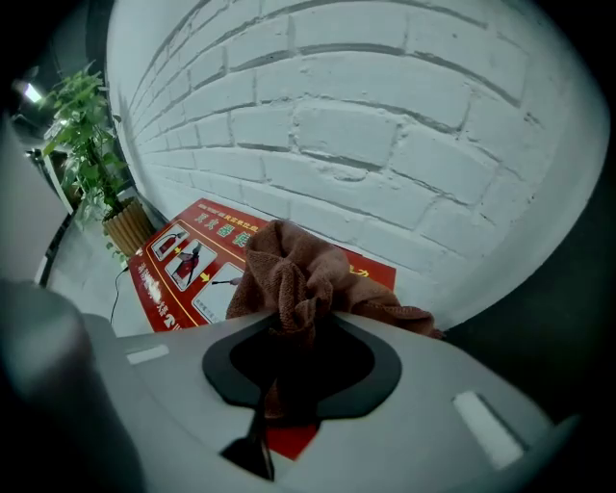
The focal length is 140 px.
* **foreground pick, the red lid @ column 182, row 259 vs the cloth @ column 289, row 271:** The cloth
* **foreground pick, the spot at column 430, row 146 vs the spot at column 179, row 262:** The spot at column 430, row 146
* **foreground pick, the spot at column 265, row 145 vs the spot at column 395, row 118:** The spot at column 395, row 118
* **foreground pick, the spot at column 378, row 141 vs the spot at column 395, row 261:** The spot at column 378, row 141
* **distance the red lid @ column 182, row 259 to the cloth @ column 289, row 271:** 6.0in
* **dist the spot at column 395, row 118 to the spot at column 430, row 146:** 1.7in
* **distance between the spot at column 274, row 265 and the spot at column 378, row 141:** 6.0in
